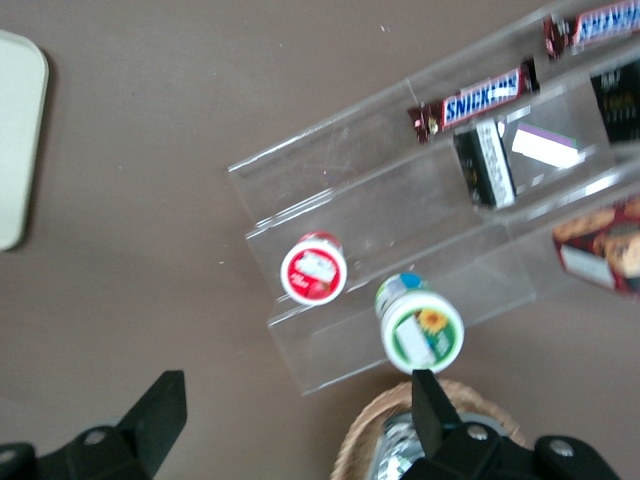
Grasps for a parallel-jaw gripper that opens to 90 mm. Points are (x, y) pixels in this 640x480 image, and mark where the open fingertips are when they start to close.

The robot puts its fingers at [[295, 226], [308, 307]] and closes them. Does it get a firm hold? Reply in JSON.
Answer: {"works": true}

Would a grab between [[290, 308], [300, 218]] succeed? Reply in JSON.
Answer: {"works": true}

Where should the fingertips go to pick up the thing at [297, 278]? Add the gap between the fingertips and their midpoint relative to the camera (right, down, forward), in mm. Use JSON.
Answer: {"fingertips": [[295, 222], [327, 311]], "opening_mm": 86, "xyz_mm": [-12, 25, 351]}

